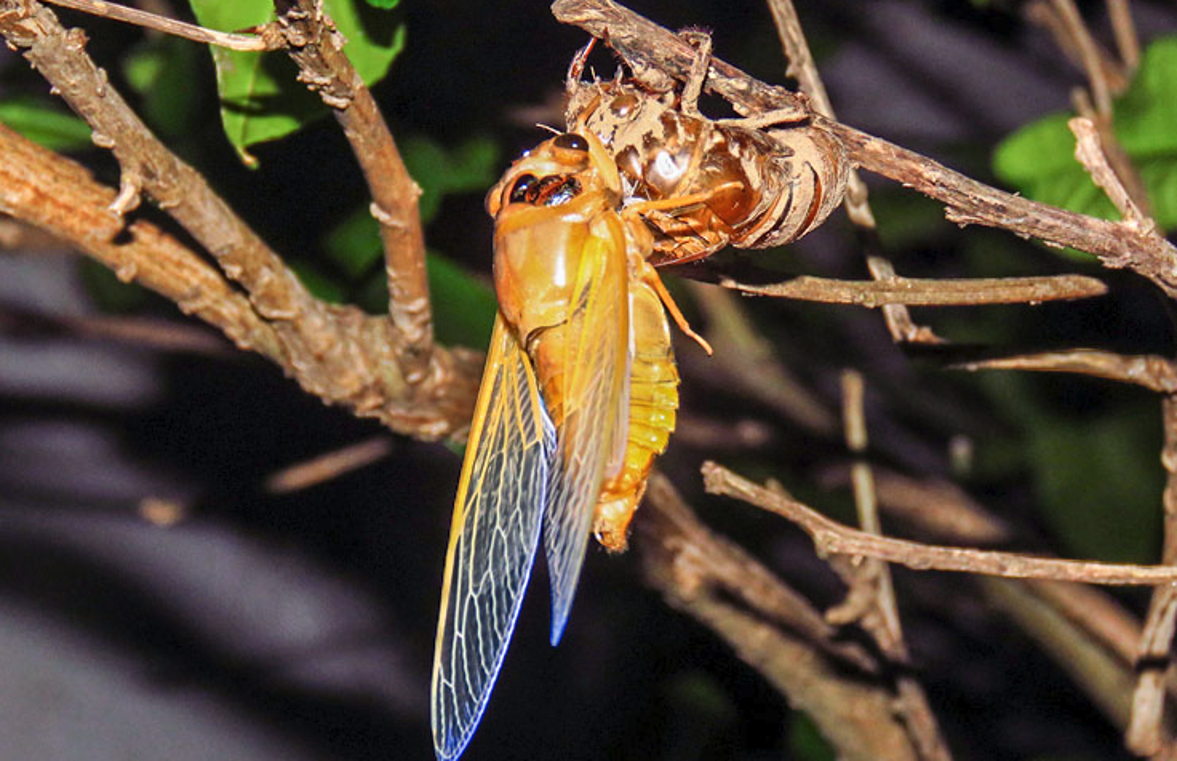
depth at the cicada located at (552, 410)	14cm
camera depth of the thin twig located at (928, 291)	12cm
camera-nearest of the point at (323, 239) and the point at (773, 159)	the point at (773, 159)
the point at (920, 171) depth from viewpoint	11cm
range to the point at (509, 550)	15cm
